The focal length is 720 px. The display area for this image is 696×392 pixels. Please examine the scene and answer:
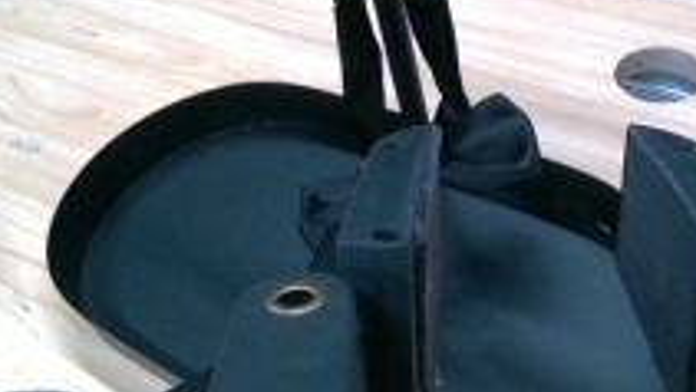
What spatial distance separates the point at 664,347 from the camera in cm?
8.3

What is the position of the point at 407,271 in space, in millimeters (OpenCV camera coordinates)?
(6, 8, 74)

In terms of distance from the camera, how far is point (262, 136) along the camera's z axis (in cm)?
40.8

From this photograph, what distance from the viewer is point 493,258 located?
1.022 feet

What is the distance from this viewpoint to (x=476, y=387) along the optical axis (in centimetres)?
27.3

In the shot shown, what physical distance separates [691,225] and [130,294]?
0.312 m

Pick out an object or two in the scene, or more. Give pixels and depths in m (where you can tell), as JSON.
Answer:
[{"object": "tray", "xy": [186, 245], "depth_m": 0.366}, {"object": "black bow tie", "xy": [493, 130]}]

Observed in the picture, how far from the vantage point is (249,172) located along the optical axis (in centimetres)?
39.2

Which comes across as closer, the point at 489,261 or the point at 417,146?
the point at 417,146

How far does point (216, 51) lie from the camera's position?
48.6 cm

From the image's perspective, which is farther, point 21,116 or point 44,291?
point 21,116

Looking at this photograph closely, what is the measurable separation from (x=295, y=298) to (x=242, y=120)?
1.141 feet

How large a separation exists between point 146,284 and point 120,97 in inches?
6.49

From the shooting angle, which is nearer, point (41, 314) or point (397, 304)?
point (397, 304)

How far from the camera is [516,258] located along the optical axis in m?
0.308

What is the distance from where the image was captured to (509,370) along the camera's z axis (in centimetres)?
27.3

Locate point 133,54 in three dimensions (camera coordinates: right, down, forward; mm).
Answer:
(-140, -96, 506)

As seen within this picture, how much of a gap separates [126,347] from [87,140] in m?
0.191
